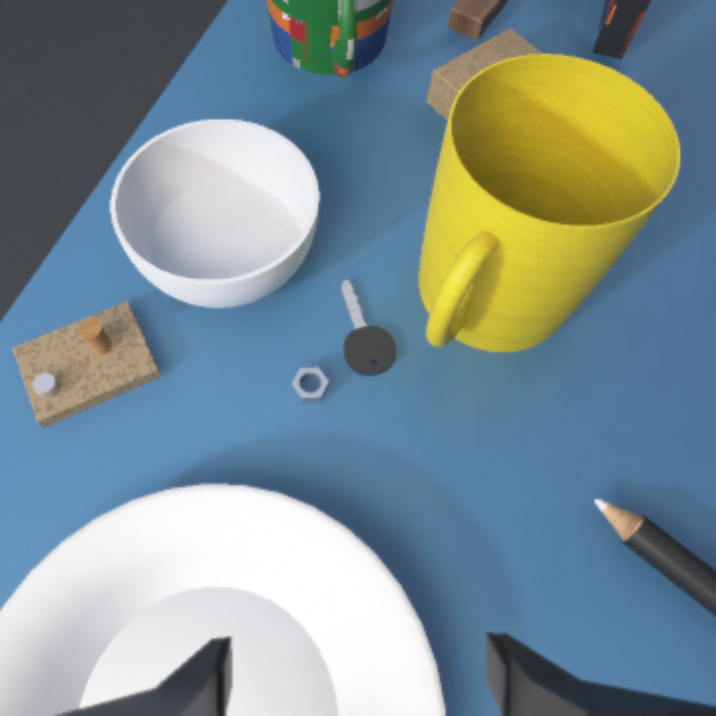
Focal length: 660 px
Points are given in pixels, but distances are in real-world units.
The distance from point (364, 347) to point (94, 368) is 13.5cm.
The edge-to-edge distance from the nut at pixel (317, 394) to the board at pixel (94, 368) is 6.6cm.
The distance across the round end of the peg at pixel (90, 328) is 1.0cm.
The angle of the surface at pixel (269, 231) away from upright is 90 deg.
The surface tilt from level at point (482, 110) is 90 deg.
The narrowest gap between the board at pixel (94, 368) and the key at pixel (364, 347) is 9.3cm.
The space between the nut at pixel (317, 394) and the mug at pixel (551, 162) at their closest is 5.3cm.
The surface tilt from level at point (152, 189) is 73 deg.
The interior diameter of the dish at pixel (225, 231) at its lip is 9.8cm.
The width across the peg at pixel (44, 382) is 1.0cm.
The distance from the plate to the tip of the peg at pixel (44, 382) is 0.8cm.
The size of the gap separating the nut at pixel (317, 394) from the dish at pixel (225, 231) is 4.1cm.
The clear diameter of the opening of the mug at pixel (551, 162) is 8.8cm.
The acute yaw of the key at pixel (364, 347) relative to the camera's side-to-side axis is 73 deg.
